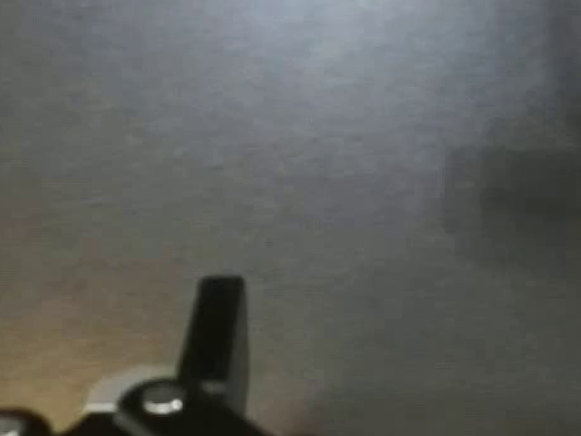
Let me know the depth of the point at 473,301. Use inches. 9.8
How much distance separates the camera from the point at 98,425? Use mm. 120
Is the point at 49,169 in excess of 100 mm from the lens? yes
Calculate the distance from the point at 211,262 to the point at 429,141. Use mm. 75
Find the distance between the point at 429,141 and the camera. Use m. 0.241
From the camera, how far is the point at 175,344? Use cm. 28.6
